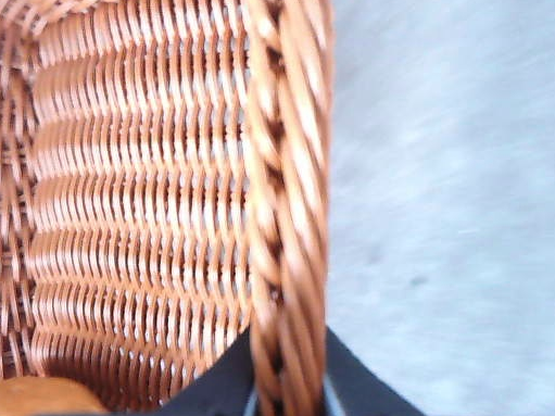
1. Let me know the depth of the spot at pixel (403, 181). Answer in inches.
9.4
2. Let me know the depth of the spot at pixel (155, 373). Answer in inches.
7.1
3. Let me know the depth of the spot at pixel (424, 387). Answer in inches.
9.0
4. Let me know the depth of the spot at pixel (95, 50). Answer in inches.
8.1
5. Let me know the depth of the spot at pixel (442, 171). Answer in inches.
9.0
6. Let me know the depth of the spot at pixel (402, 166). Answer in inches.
9.4
